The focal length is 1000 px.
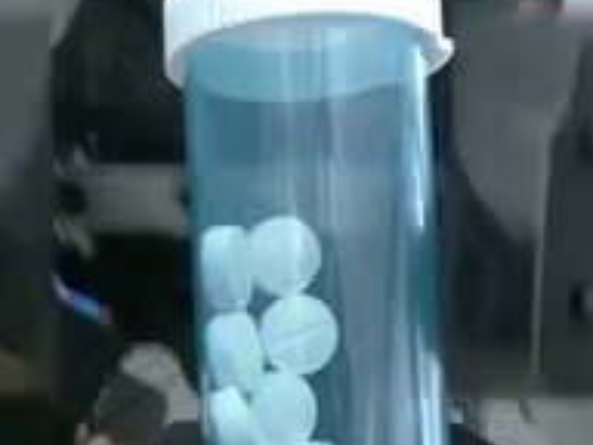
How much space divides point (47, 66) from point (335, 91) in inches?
2.90

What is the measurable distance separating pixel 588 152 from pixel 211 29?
8.2 cm

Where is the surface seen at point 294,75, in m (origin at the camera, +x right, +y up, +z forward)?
(0.000, 0.013, 0.091)

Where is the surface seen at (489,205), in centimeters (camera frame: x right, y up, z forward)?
(2.8, 0.2, 15.1)

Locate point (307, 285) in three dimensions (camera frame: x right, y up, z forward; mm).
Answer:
(1, -6, 90)

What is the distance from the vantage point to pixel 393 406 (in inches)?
3.51

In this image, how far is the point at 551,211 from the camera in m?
0.155

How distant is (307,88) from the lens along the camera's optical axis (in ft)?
0.297

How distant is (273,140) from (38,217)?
0.207 feet

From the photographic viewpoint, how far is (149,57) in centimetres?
17.7

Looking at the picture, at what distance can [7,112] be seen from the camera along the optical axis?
14.6cm

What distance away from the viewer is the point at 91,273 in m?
0.175

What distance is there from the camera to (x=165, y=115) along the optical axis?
174mm

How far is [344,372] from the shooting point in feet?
0.291

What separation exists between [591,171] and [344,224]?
7.7 centimetres

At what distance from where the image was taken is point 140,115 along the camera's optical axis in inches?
6.86
